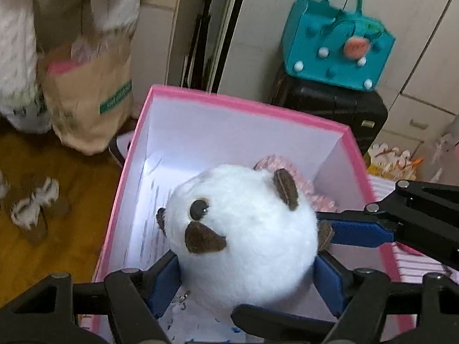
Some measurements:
- The open pink box located at (241,103) is staying where it is; to get the round white plush toy there, must it go farther from the camera or closer to it?
- Farther.
- Is the round white plush toy narrow enough to go between the gripper's fingers at their full opening of 4 centimeters?
- No.
- Take the teal handbag as the reference point: in the frame, is the open pink box located at (241,103) up or down from it?
- Down.
